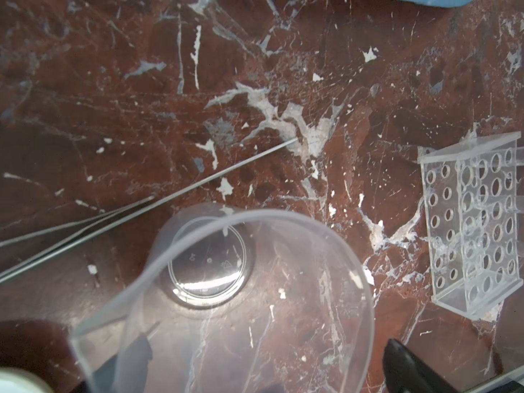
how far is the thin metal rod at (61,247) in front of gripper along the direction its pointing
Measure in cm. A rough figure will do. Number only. 4
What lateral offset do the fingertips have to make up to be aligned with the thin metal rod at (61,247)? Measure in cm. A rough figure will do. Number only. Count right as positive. -10
